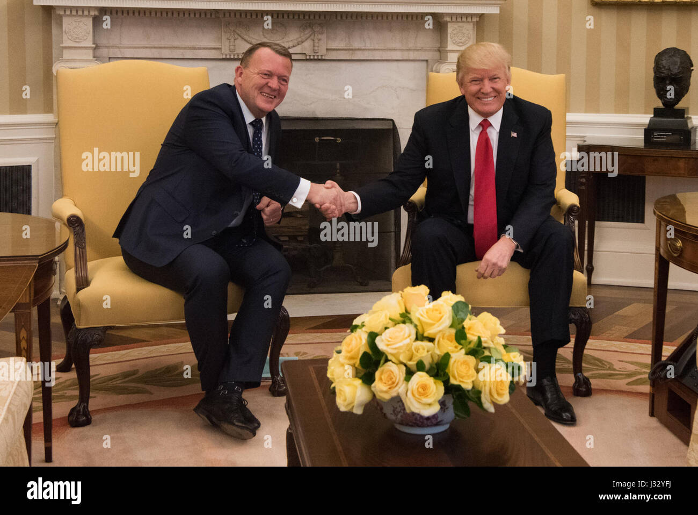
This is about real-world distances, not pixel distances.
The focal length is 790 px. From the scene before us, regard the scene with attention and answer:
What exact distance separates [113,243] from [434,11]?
221 cm

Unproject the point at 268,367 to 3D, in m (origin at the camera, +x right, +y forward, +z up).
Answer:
(-0.31, 3.04, -0.42)

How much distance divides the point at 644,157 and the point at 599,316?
2.79ft

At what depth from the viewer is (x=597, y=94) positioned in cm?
440

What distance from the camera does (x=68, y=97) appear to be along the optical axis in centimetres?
285

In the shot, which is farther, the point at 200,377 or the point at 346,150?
the point at 346,150

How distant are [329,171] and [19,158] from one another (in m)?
1.58

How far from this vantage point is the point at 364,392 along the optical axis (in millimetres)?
1521

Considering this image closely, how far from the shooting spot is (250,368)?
247cm

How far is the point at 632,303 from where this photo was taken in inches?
161

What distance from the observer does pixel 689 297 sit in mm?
4188

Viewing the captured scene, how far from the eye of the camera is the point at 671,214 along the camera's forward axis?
7.50ft

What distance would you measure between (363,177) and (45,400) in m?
2.35

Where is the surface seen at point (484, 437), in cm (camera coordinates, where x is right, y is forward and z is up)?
(26, 154, -35)

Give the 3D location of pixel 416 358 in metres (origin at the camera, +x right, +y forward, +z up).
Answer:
(0.13, 1.47, -0.19)

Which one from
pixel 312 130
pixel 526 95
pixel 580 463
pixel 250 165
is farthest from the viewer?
pixel 312 130

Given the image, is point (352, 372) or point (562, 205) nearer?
point (352, 372)

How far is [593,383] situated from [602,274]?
1728 mm

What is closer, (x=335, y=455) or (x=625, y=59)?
(x=335, y=455)

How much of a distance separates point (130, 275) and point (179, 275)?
0.21m

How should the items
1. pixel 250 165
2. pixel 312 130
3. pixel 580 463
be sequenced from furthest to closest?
pixel 312 130 > pixel 250 165 > pixel 580 463

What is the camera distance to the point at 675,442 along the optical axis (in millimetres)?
2414

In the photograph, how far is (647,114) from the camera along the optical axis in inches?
172
